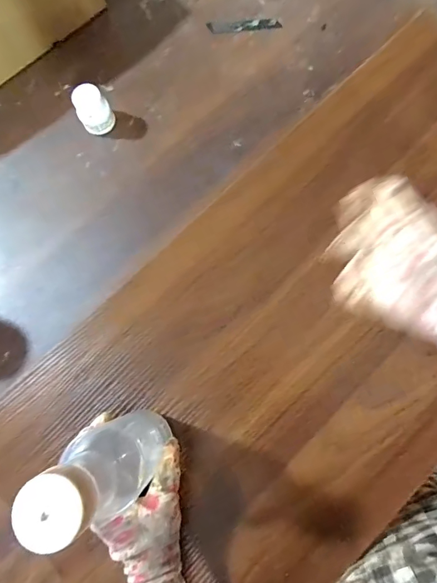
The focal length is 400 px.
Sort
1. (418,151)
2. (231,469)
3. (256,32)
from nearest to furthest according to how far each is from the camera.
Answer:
(231,469), (418,151), (256,32)

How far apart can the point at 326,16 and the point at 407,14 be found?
0.107m

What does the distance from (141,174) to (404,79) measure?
1.118ft

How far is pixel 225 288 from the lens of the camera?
45.5 cm

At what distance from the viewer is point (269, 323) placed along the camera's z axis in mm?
446

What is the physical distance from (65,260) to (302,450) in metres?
0.341

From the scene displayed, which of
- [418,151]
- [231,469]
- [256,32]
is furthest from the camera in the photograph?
[256,32]

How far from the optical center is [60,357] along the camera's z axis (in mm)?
439

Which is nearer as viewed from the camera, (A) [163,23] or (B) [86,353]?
(B) [86,353]

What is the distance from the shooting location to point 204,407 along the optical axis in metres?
0.429

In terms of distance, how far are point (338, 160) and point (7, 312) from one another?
421mm

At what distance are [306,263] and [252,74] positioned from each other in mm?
262

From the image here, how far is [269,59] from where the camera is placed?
0.508 metres

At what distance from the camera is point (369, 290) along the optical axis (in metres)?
0.419

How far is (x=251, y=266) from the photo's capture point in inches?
17.88

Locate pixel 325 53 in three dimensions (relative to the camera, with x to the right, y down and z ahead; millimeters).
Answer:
(140, -311, 507)

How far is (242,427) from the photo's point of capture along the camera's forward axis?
0.415 metres

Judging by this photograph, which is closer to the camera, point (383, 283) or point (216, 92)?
point (383, 283)

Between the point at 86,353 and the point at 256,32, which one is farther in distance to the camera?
the point at 256,32

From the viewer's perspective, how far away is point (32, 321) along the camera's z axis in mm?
465

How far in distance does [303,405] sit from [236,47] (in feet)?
1.503

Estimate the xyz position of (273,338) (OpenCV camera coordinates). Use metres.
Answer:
(0.061, 0.052, 0.442)

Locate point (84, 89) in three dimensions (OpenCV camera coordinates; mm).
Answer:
(-154, -233, 457)
